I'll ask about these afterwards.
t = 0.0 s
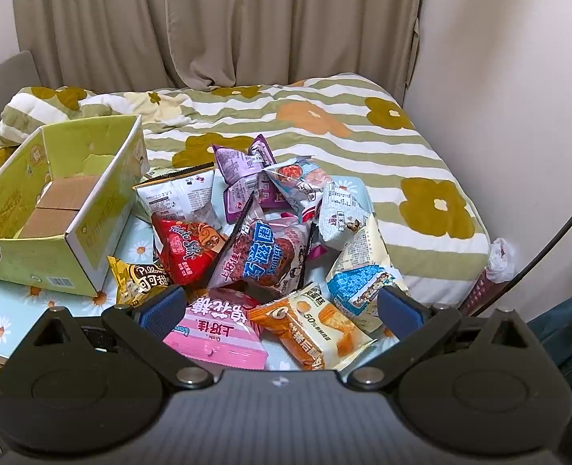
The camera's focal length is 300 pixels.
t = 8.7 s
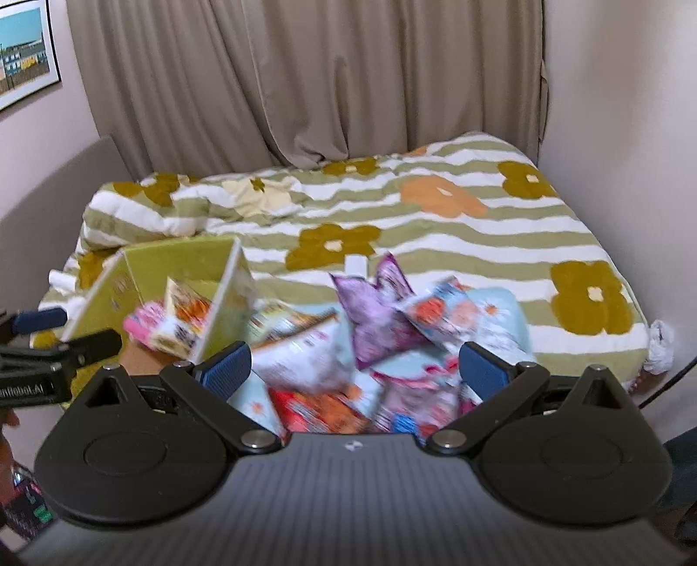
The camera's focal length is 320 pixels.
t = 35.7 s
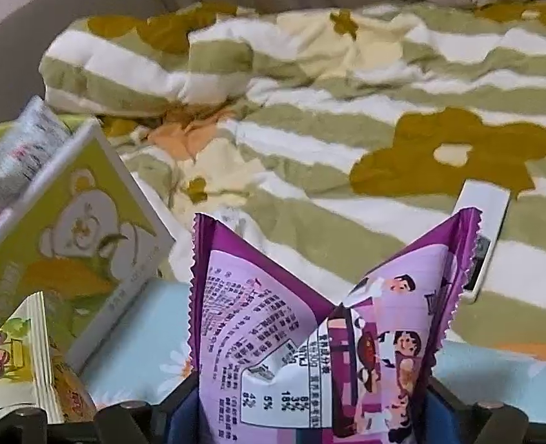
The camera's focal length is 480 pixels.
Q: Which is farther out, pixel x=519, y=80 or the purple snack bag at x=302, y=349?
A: Pixel x=519, y=80
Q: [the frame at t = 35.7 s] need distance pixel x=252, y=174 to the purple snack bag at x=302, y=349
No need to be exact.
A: 66 centimetres
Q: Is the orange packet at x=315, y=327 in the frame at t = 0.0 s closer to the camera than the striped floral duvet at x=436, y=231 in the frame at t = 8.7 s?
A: Yes
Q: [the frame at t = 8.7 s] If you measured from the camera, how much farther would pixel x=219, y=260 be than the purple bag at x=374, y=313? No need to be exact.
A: 10 centimetres
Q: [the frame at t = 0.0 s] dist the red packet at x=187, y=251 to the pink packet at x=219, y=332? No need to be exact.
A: 10 centimetres
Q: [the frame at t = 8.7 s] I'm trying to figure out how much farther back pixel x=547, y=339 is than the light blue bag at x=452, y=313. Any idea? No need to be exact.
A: 22 centimetres
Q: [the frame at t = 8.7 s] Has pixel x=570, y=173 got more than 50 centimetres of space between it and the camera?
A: Yes
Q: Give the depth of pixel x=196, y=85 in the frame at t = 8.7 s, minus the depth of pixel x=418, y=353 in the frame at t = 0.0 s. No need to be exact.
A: 113 centimetres
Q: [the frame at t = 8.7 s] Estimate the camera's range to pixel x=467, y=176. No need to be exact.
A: 111 centimetres
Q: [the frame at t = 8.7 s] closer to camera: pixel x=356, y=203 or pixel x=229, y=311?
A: Pixel x=229, y=311
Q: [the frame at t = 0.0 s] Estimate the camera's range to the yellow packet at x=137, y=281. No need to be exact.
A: 31 centimetres
